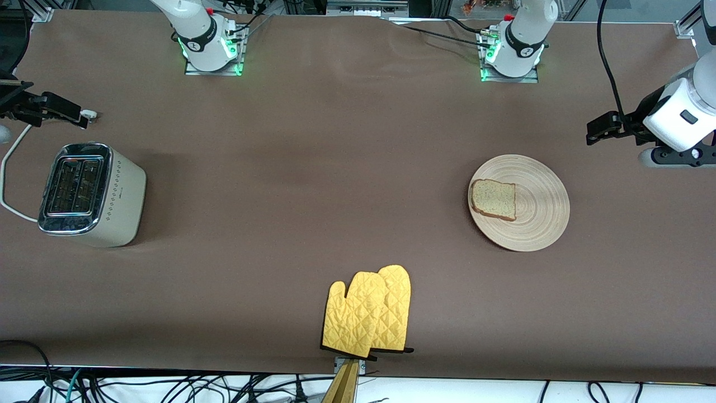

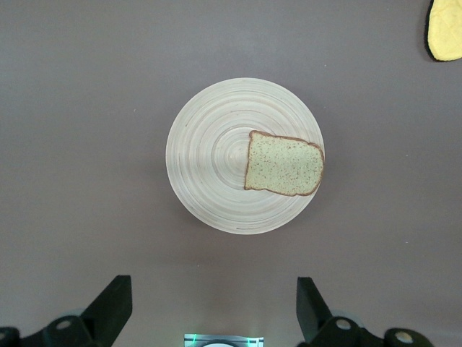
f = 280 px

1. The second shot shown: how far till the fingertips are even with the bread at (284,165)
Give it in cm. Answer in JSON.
{"estimate_cm": 36.3}
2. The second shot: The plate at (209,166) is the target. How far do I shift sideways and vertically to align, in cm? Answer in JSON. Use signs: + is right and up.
{"right_cm": -3.7, "up_cm": 4.7}
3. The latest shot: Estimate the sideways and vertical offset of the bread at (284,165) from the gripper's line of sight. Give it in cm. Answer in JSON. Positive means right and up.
{"right_cm": 10.4, "up_cm": 5.2}
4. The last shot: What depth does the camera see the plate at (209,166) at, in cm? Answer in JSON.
{"estimate_cm": 55.8}
